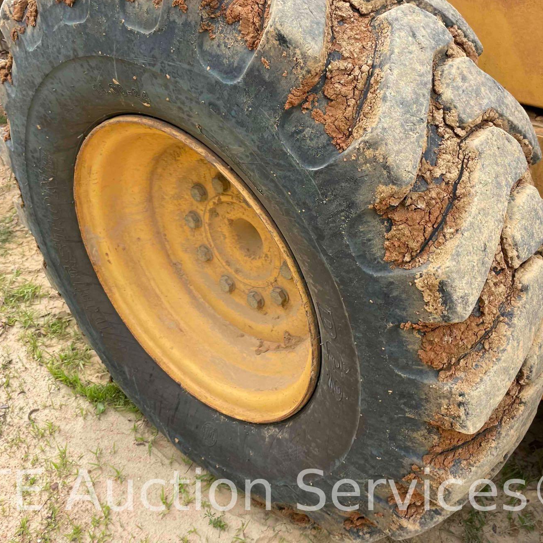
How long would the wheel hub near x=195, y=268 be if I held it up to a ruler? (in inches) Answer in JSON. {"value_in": 27}
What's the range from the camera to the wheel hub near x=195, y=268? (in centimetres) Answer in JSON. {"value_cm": 193}
